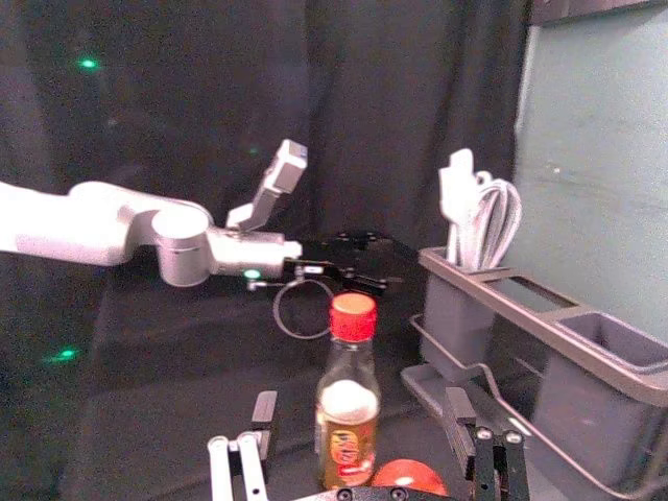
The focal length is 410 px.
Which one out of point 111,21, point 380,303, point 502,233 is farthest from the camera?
point 111,21

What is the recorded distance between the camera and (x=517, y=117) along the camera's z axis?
95.2 centimetres

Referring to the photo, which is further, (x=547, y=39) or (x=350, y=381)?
(x=547, y=39)

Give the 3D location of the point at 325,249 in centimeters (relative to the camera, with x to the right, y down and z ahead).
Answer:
(-1.0, -0.2, 52.6)

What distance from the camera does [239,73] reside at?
0.787 m

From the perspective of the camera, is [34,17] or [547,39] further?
[547,39]

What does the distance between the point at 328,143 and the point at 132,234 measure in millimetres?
544

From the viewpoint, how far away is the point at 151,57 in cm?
73.5

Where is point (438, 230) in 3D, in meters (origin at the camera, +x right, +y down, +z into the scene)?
(0.277, -0.056, 1.078)

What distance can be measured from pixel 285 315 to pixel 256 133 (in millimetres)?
422

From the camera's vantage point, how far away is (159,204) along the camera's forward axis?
0.496m

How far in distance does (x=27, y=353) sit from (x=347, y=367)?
2.778ft

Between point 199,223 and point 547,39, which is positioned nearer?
point 199,223

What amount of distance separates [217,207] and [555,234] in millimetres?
754

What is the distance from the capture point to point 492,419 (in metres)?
0.412

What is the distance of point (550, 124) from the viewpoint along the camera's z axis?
89.8 cm

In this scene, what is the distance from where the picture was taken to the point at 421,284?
0.724m

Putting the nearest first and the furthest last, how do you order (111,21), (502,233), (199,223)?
(502,233) → (199,223) → (111,21)

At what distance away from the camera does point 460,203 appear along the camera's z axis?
0.378m

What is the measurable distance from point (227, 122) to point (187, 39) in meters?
0.159

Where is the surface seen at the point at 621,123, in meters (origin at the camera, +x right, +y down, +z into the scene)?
(0.542, -0.241, 0.766)

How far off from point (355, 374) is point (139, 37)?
72.9 cm

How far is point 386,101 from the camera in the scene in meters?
0.915
